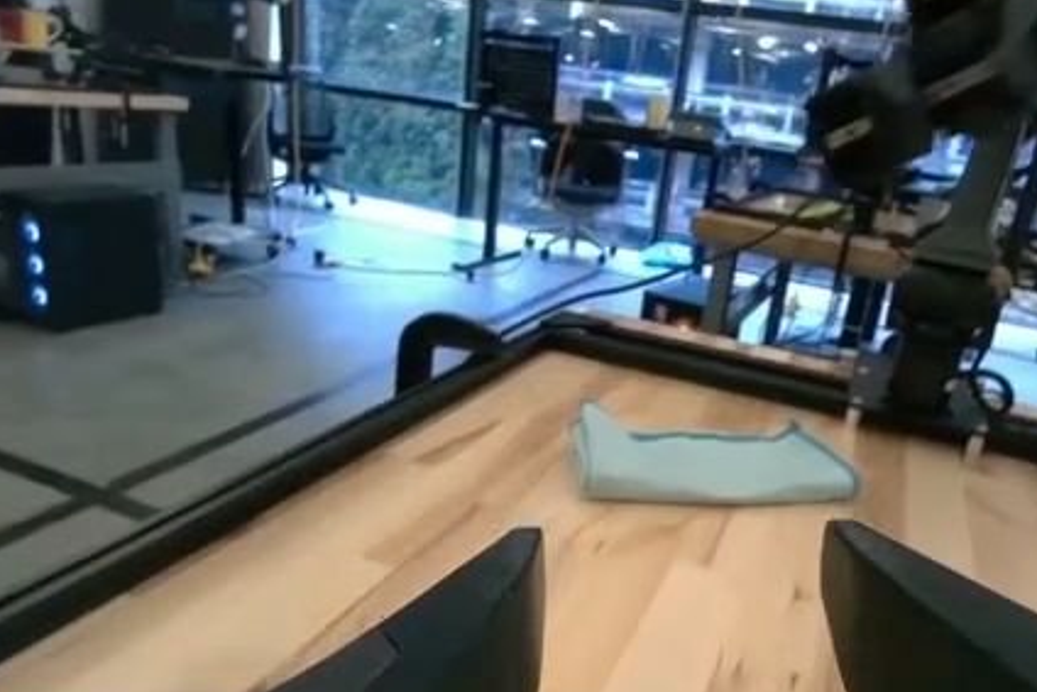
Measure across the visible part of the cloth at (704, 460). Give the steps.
Physical size: about 20.9 cm
Edges: (573, 448), (858, 476)
Size in the image = sqrt((858 - 573)^2 + (476 - 448)^2) = 286 px
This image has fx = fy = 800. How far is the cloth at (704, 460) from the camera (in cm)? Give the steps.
Distance from the camera = focal length * physical size / size in the image = 800 * 20.9 / 286 = 58.5 cm
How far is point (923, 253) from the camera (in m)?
0.68
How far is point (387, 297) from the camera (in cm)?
370.8
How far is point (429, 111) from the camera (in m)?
4.59
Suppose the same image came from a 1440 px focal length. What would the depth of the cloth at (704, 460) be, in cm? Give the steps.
Distance from the camera = focal length * physical size / size in the image = 1440 * 20.9 / 286 = 105.2 cm
